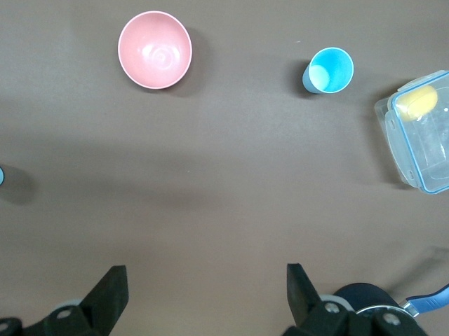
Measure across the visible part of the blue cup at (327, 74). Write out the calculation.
Actual size ≈ 8.3 cm
Edge pixels: (327, 47), (327, 93)
Size in the image = 93 − 47 = 46 px
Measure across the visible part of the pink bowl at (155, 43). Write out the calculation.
Actual size ≈ 13.5 cm
Edge pixels: (118, 50), (191, 50)
Size in the image = 191 − 118 = 73 px
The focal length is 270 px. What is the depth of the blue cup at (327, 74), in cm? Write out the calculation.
Depth = focal length × actual size / size in the image = 270 × 8.3 / 46 = 48.7 cm
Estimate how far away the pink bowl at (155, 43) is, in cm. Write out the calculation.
Depth = focal length × actual size / size in the image = 270 × 13.5 / 73 = 49.9 cm
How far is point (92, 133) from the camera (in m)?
0.566
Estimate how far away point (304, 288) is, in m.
0.121
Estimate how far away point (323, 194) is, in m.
0.581
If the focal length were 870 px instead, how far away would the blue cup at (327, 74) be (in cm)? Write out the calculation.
Depth = focal length × actual size / size in the image = 870 × 8.3 / 46 = 157.0 cm
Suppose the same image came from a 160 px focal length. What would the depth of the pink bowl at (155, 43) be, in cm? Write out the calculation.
Depth = focal length × actual size / size in the image = 160 × 13.5 / 73 = 29.6 cm
